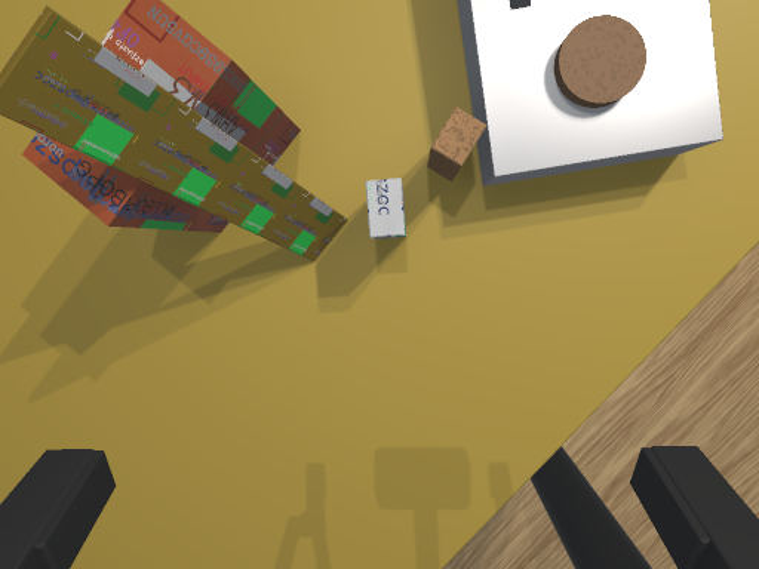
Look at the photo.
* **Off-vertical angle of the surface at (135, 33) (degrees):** 90
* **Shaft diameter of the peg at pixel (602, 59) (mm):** 50
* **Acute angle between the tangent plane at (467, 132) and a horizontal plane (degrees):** 0
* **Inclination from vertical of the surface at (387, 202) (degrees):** 90
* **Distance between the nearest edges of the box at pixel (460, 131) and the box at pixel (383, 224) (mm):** 24
